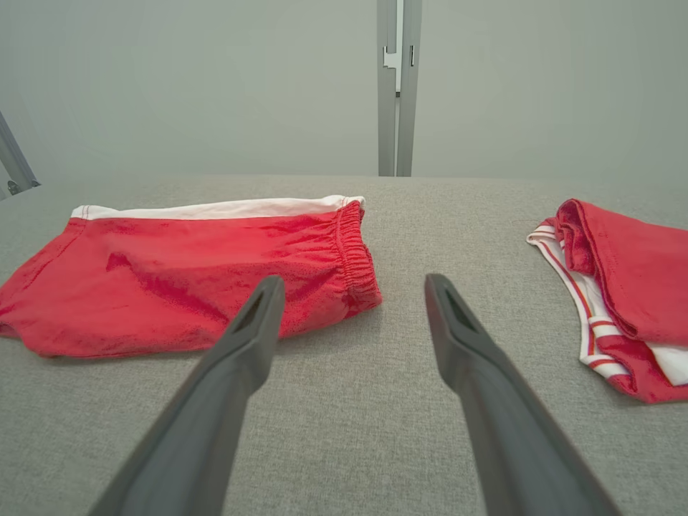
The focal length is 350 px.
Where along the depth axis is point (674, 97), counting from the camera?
Roughly 24.1 in from the viewpoint.
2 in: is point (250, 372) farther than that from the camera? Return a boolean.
true
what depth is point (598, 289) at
It's roughly 10.0 in from the lens.
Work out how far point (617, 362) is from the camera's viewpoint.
8.2 in.
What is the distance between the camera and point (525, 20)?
That's 23.3 in.
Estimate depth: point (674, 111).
I'd say 24.6 in.
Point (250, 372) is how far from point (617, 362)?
My estimate is 8.9 in.
